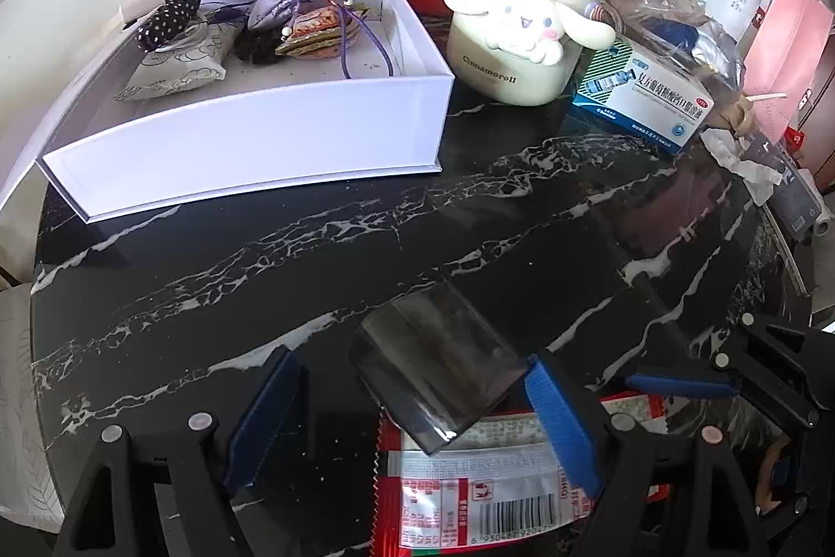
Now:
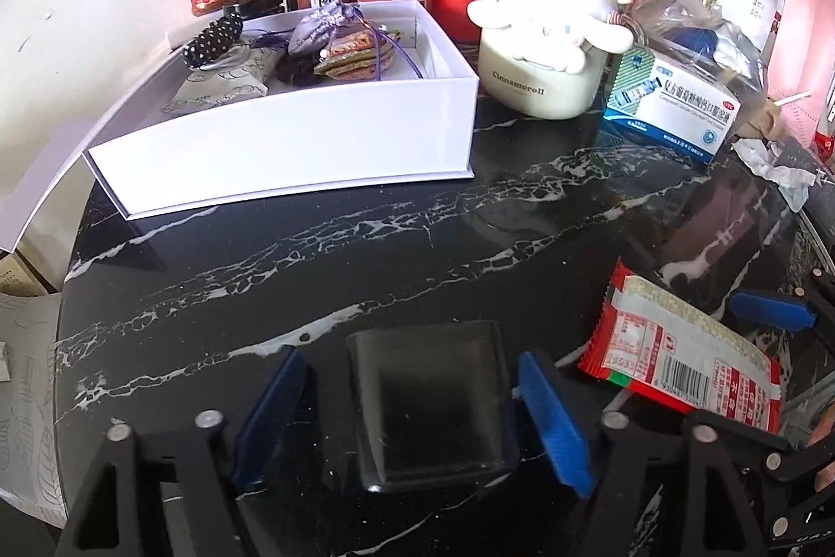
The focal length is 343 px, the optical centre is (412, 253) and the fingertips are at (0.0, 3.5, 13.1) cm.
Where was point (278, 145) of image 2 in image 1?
[239, 144]
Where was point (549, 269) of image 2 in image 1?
[516, 270]
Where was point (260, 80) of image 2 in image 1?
[218, 61]
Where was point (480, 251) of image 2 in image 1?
[449, 252]
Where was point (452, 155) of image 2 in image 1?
[421, 151]
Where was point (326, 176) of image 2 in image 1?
[291, 172]
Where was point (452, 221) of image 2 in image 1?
[420, 221]
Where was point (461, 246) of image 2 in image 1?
[429, 247]
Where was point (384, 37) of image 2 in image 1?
[350, 14]
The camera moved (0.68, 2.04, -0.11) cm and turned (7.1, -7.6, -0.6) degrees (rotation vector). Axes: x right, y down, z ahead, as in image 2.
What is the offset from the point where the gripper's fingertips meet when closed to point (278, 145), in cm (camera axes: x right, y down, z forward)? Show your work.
Same point in image 1: (239, 144)
Lens distortion: noticeable, but triangulation still works here
With the camera's turn undone = (239, 144) rotated by (-7.1, 7.6, 0.6) degrees = (298, 192)
Parallax in y = 192 − 145 = 47 px
Pixels from centre = 192 − 253 = -61 px
Depth = (focal length × move down − pixels from centre × move ahead) / parallax = (343 × 2.04 − (-61) × (-0.11)) / 47 = (699.72 − 6.71) / 47 = 693.01 / 47 = 14.7 cm
Right of the camera ≈ -6.3 cm
Down from the camera ≈ -5.1 cm
Offset = (right, down, depth) − fingertips = (-6.3, -5.1, 14.7) − (0.0, 3.5, 13.1) = (-6.3, -8.6, 1.6) cm
Between the fingers? no
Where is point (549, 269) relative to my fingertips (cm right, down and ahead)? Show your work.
Same point in image 1: (516, 270)
Lens distortion: small
With the camera's turn undone = (516, 270) rotated by (-7.1, 7.6, 0.6) degrees = (570, 317)
Parallax in y = 317 − 269 = 48 px
Pixels from centre = 317 − 253 = 64 px
Depth = (focal length × move down − pixels from centre × move ahead) / parallax = (343 × 2.04 − 64 × (-0.11)) / 48 = (699.72 − (-7.04)) / 48 = 706.76 / 48 = 14.7 cm
Right of the camera ≈ 6.2 cm
Down from the camera ≈ 0.7 cm
Offset = (right, down, depth) − fingertips = (6.2, 0.7, 14.7) − (0.0, 3.5, 13.1) = (6.2, -2.8, 1.6) cm
Between the fingers? no
